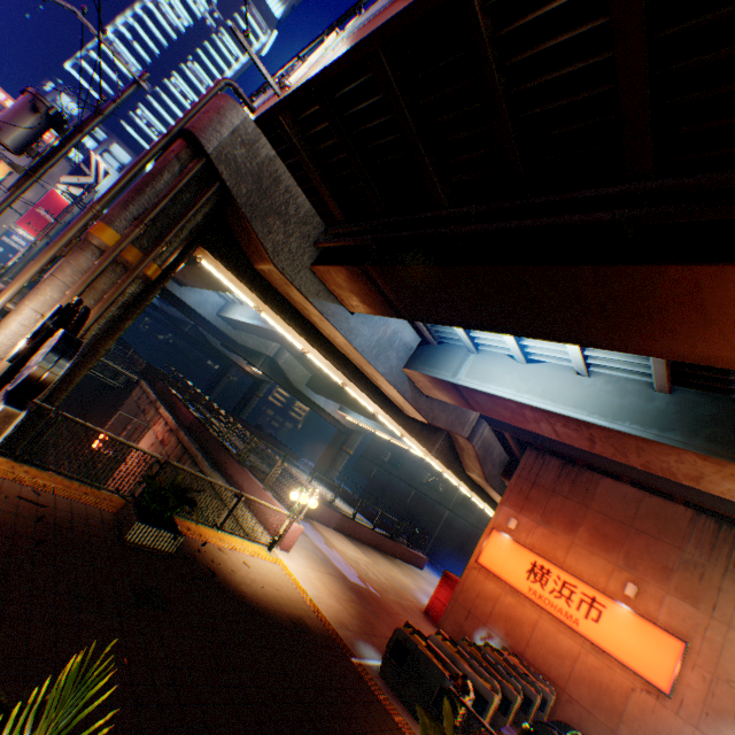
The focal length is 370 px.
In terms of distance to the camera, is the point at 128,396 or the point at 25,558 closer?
the point at 25,558

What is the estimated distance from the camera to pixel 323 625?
903 cm

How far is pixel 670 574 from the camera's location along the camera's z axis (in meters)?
12.4

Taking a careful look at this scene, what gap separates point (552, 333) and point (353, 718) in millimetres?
7784

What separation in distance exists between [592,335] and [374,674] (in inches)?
340

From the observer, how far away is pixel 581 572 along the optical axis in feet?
45.2

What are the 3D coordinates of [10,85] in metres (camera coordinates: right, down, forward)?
(-45.97, -36.35, 47.38)

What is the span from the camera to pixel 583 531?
14.4 m

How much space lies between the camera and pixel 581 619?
42.3 feet

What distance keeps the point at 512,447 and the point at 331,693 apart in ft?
51.7

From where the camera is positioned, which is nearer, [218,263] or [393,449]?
[218,263]

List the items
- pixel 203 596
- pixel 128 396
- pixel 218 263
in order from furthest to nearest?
pixel 128 396, pixel 218 263, pixel 203 596

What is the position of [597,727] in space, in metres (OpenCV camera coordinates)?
(7.15, 11.18, 11.41)

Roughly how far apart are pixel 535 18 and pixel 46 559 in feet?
32.8

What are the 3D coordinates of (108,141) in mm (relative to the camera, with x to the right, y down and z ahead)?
(-38405, -33466, 54500)

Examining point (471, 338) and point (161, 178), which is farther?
point (471, 338)

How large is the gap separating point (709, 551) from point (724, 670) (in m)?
3.22

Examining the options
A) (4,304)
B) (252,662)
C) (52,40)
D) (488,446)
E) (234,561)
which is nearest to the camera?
(252,662)

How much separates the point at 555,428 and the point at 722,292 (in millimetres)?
7070

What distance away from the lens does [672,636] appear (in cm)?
1147

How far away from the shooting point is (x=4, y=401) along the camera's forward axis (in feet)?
8.26

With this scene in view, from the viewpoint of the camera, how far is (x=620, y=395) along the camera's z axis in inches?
360

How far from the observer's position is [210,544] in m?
9.30
